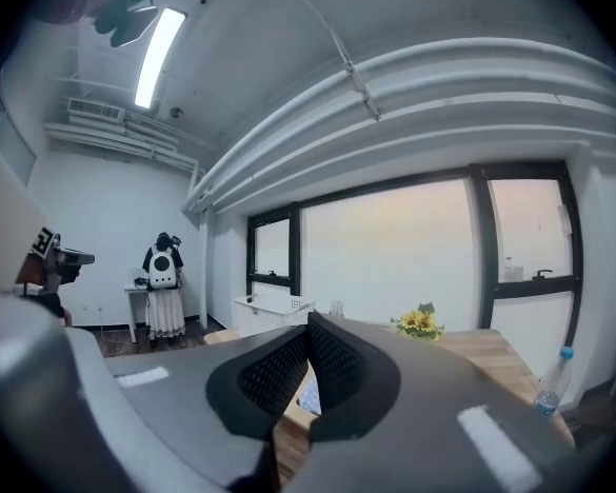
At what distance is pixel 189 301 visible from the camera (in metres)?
2.353

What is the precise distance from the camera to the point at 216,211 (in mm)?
2469

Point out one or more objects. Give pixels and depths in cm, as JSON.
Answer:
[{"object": "white basket", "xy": [272, 313], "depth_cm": 60.5}]

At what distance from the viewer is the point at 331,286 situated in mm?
1516

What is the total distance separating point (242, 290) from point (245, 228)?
2.990 ft

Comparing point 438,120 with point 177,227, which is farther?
point 177,227

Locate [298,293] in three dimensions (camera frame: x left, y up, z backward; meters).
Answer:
(0.104, -0.509, -1.686)

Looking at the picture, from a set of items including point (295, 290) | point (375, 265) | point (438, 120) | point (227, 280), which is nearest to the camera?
point (438, 120)

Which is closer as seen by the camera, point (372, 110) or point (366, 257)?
point (372, 110)

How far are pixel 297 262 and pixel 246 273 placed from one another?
0.981 meters

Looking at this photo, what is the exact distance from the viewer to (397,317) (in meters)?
1.118

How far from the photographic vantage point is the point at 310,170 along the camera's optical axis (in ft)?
4.309

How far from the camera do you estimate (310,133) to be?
0.940 m

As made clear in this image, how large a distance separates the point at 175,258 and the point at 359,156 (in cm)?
237.2

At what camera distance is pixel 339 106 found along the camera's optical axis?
740 millimetres

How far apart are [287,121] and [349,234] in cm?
102.3

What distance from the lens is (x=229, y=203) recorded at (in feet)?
7.280

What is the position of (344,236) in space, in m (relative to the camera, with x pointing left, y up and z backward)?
(-0.343, 0.094, -1.455)
